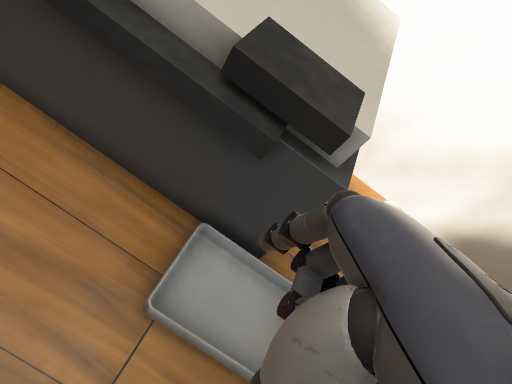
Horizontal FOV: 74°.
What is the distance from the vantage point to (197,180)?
42.2cm

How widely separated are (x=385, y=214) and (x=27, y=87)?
0.479 metres

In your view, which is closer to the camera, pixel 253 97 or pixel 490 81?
pixel 253 97

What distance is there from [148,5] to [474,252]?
6.175 feet

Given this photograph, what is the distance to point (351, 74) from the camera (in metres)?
0.373

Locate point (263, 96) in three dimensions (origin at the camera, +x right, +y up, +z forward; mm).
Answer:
(7, 88, 311)

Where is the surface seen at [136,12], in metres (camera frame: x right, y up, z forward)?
(-0.112, 0.168, 0.315)

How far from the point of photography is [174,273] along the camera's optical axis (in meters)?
0.419

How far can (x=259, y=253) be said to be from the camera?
0.474 meters

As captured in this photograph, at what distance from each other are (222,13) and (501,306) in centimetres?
31.2

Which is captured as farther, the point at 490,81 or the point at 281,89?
the point at 490,81

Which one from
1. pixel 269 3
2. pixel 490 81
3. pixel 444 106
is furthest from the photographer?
pixel 444 106

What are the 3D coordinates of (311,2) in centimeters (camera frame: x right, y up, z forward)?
(7.0, 24.1, 42.8)

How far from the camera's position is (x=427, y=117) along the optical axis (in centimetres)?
135.0

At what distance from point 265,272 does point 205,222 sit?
0.109m

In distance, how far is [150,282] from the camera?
402mm

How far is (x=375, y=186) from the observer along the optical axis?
1655 mm

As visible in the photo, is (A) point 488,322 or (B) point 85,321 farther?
(B) point 85,321

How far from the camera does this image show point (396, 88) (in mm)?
1322

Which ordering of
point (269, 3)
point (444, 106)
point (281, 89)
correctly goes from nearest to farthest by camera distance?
point (281, 89)
point (269, 3)
point (444, 106)

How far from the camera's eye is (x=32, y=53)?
386mm

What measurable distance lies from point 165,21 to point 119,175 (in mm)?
218

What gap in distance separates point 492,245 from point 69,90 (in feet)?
6.126
